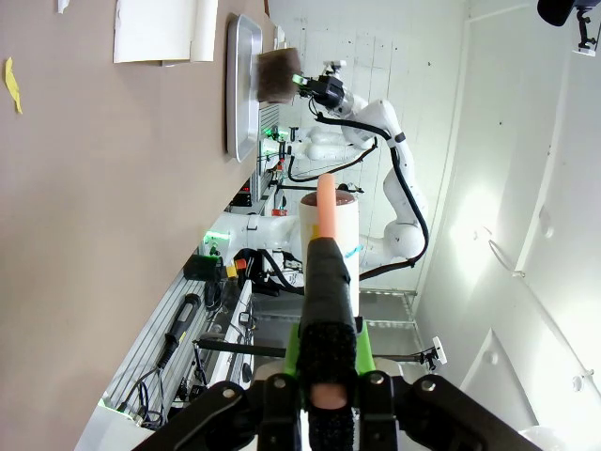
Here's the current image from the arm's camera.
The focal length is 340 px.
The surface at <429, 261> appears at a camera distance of 417.1 centimeters.
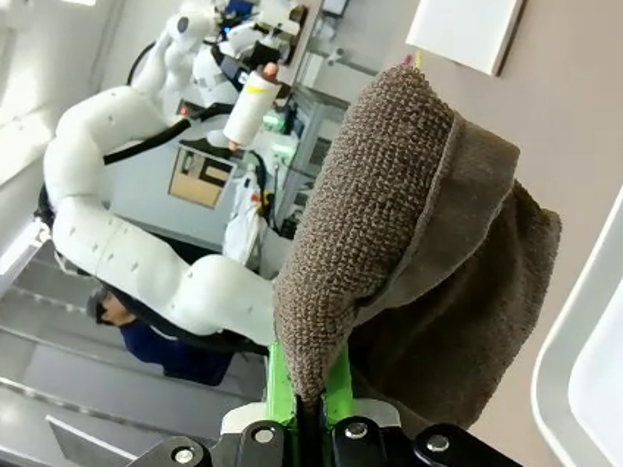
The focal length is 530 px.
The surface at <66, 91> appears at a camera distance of 428.5 centimeters.
